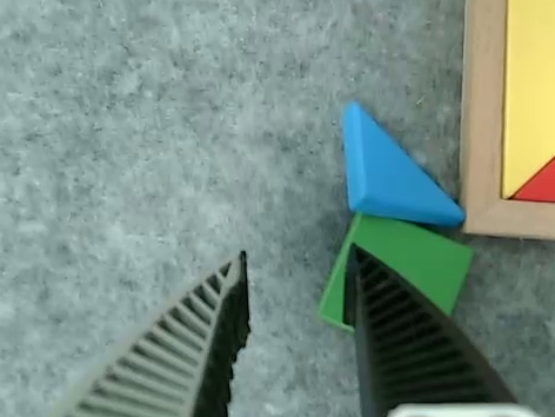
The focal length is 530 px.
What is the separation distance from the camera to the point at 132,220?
0.545ft

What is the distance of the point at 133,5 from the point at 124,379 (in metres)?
0.125

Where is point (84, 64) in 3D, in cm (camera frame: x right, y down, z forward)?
(-6.1, -4.5, 17.0)

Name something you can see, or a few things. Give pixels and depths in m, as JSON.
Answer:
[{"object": "blue triangle", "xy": [389, 180], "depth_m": 0.147}]

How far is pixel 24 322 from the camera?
0.167 metres

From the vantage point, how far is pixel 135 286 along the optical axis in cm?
16.5

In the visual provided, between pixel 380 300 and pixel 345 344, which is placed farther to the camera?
pixel 345 344

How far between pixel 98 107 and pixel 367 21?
0.089 m

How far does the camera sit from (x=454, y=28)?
0.542 feet

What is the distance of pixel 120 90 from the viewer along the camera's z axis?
16.9 cm

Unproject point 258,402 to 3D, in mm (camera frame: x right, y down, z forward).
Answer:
(-6, 57, 161)

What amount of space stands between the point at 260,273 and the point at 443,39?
9.4 centimetres

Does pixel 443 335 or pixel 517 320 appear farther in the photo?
pixel 517 320

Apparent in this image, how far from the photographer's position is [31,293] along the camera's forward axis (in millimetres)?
167

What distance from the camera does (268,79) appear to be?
16.7 centimetres

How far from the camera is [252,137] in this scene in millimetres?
166

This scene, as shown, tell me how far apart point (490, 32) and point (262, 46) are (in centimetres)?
7.0
